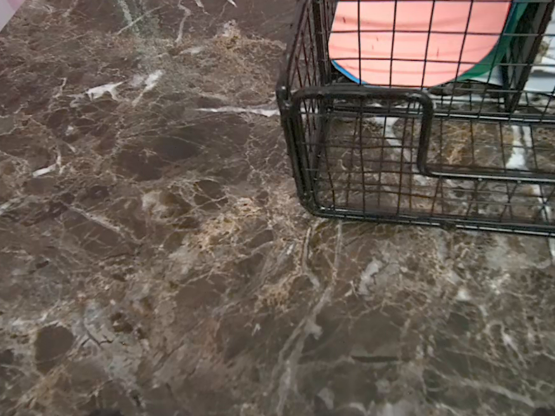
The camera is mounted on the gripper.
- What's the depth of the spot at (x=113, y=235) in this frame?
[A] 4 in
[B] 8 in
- [B]
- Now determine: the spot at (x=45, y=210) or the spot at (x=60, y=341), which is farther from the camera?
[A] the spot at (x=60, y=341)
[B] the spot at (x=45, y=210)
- [B]
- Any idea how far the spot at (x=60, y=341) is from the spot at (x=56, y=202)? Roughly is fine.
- 3 in
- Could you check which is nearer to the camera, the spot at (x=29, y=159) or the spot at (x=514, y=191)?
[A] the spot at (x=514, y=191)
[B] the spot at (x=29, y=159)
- [A]
